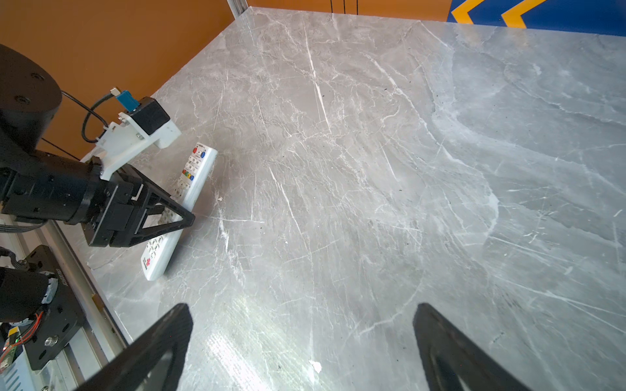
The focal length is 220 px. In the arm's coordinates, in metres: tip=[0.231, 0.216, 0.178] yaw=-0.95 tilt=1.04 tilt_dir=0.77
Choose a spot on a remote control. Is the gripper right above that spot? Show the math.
Remote control: at (161, 245)
Going straight down, the gripper lands at: (341, 325)
Error right in the image ≈ -0.228 m
Error up in the image ≈ 0.089 m
Image right, in the arm's axes = (cos(yaw), sin(yaw)) = (cos(-0.95), sin(-0.95)) = (0.582, -0.813)
Image up, in the arm's axes = (-sin(yaw), cos(yaw)) = (0.813, 0.582)
Move = error right × image right + error up × image up = -0.228 × (0.582, -0.813) + 0.089 × (0.813, 0.582) = (-0.060, 0.237) m
Target = tip + move = (0.231, 0.216) + (-0.060, 0.237) = (0.171, 0.453) m
Length of the move = √((-0.060)² + 0.237²) = 0.244 m
Lined up (within 0.02 m)? 0.244 ≥ 0.02, so no
